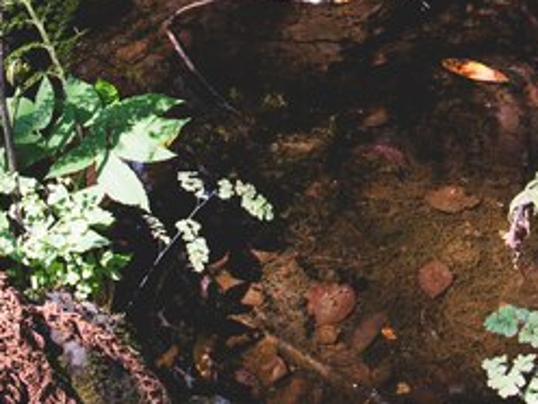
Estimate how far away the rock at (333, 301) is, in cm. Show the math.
Opposite edges: (305, 303), (355, 303)
True span ≈ 12.2 cm
Span in pixels = 355 − 305 = 50 px
Focal length ≈ 1110 px
Depth = focal length × true span ÷ span in pixels = 1110 × 12.2 ÷ 50 = 270.8 cm
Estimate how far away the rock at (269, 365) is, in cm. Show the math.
Opposite edges: (254, 344), (277, 382)
True span ≈ 10.4 cm
Span in pixels = √((277 − 254)² + (382 − 344)²) = 44 px
Depth = focal length × true span ÷ span in pixels = 1110 × 10.4 ÷ 44 = 262.4 cm
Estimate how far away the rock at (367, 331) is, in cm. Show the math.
Opposite edges: (383, 314), (350, 350)
True span ≈ 11.5 cm
Span in pixels = √((383 − 350)² + (350 − 314)²) = 49 px
Depth = focal length × true span ÷ span in pixels = 1110 × 11.5 ÷ 49 = 260.5 cm
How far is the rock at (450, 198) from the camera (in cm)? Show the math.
Opposite edges: (426, 200), (480, 200)
True span ≈ 14.2 cm
Span in pixels = 480 − 426 = 54 px
Depth = focal length × true span ÷ span in pixels = 1110 × 14.2 ÷ 54 = 291.9 cm
